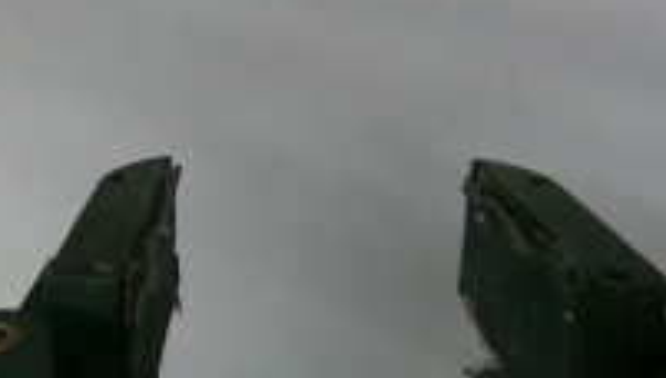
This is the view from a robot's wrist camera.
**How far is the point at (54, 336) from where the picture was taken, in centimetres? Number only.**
7.0

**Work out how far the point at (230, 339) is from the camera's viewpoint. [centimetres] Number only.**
15.2

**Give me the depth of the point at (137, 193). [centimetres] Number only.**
8.8

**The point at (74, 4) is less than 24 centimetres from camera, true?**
Yes

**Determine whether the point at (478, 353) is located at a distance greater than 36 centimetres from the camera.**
No

